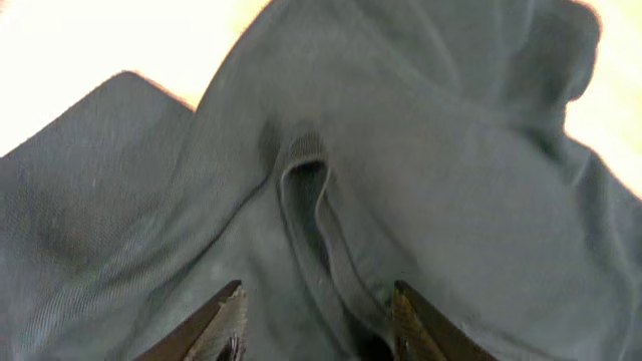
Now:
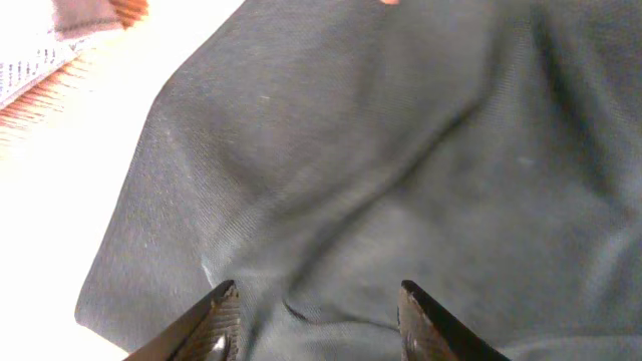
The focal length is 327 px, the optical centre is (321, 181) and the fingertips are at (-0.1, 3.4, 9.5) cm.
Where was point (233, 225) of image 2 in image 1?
[51, 302]
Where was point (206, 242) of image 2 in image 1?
[19, 328]
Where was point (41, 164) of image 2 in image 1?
out of view
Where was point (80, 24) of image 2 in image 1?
out of view
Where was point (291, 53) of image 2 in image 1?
[118, 145]
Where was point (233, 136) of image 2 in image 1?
[55, 218]
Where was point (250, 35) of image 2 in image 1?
[77, 131]
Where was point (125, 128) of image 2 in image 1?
out of view
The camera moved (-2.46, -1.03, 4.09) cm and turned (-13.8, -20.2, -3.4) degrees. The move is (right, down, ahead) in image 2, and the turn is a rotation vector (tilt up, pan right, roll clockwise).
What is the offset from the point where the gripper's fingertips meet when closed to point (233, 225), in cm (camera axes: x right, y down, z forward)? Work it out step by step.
In image 1: (51, 302)
Lens distortion: small, but there's too little parallax to triangulate reliably
Depth by eye ≈ 14.4 cm
Right of the camera = (x − centre x) × depth / focal length = (233 − 321) × 14.4 / 327 = -3.9 cm
Down from the camera = (y − centre y) × depth / focal length = (225 − 181) × 14.4 / 327 = 1.9 cm
From the fingertips = (right, down, depth) − fingertips = (-3.9, 1.9, 14.4) − (-0.1, 3.4, 9.5) = (-3.8, -1.5, 4.9) cm
Between the fingers? no
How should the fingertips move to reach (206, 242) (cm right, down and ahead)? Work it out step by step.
In image 1: (19, 328)
Lens distortion: small
Corrected for the turn = (19, 328) rotated by (13.8, 20.2, 3.4) degrees = (192, 211)
Disparity in y = 211 − 242 = -31 px
Pixels from centre = 211 − 181 = 30 px
Depth = (focal length × move down − pixels from centre × move ahead) / disparity = (327 × (-1.03) − 30 × 4.09) / (-31) = (-336.81 − 122.7) / (-31) = -459.51 / (-31) = 14.8 cm
Right of the camera = (x − centre x) × depth / focal length = (206 − 321) × 14.8 / 327 = -5.2 cm
Down from the camera = (y − centre y) × depth / focal length = (242 − 181) × 14.8 / 327 = 2.8 cm
From the fingertips = (right, down, depth) − fingertips = (-5.2, 2.8, 14.8) − (-0.1, 3.4, 9.5) = (-5.1, -0.6, 5.3) cm
Between the fingers? no
